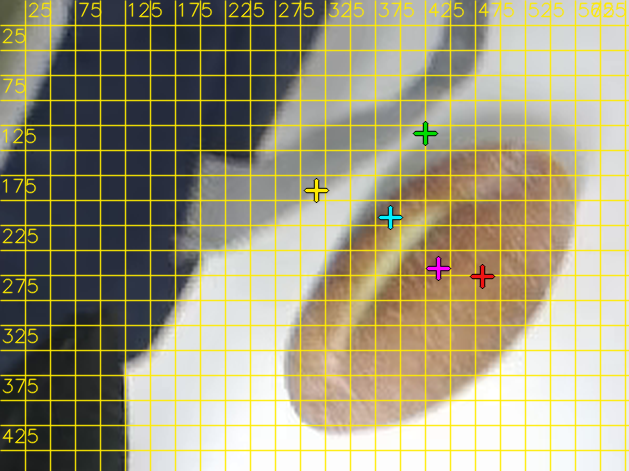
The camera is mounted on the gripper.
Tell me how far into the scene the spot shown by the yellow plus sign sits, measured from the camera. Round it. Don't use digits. Thirty-seven centimetres
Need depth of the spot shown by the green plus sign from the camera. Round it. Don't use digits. Thirty-seven centimetres
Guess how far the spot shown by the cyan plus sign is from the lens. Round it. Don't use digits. Thirty-two centimetres
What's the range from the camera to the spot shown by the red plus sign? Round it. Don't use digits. Thirty-one centimetres
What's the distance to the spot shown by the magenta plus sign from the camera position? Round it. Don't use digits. Thirty-one centimetres
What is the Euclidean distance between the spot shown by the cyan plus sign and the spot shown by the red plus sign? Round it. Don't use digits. Three centimetres
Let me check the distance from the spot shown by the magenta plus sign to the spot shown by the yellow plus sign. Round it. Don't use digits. Seven centimetres
